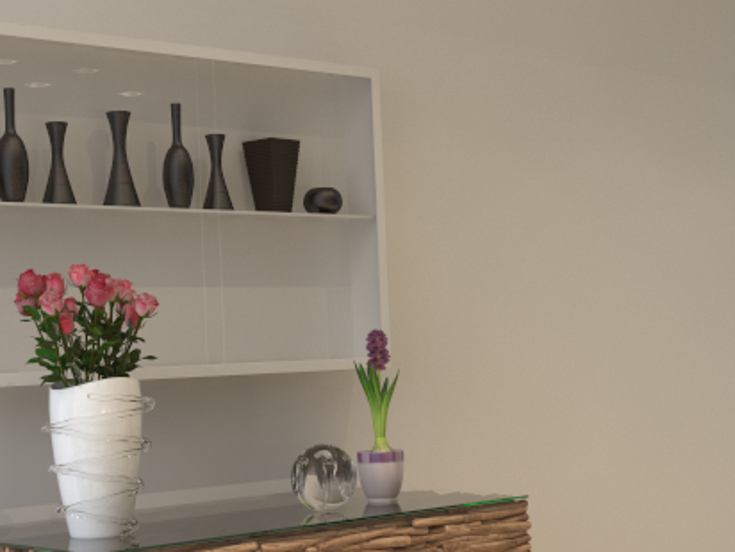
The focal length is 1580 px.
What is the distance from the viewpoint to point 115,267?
4.21m

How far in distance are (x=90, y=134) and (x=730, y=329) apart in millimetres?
3125

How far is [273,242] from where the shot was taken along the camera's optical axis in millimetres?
4577

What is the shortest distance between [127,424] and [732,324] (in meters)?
3.32

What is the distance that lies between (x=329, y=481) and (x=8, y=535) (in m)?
0.81

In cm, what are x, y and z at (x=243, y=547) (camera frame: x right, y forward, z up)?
(-29, 367, -63)

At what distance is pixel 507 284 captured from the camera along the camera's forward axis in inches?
216

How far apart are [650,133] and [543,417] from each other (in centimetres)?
125

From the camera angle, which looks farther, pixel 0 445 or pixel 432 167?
pixel 432 167

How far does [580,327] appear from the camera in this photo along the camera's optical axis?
5.72 metres

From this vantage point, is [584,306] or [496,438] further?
[584,306]

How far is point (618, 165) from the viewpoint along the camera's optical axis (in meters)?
5.92

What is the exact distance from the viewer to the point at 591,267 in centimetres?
578

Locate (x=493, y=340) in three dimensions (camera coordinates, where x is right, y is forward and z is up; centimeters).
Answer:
(43, 541, -22)

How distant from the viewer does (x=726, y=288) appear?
20.8 feet

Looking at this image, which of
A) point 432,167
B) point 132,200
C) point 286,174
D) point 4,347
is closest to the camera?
point 4,347

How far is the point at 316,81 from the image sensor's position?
15.5 feet

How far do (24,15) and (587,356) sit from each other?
2472 mm

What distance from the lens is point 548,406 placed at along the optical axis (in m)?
5.58

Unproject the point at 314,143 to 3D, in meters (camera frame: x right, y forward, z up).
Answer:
(-0.16, 4.70, 0.39)

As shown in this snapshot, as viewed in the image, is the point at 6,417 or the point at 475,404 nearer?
the point at 6,417

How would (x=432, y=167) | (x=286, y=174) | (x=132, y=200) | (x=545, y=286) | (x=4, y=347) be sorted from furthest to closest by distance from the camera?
1. (x=545, y=286)
2. (x=432, y=167)
3. (x=286, y=174)
4. (x=132, y=200)
5. (x=4, y=347)

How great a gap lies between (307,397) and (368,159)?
0.75 meters
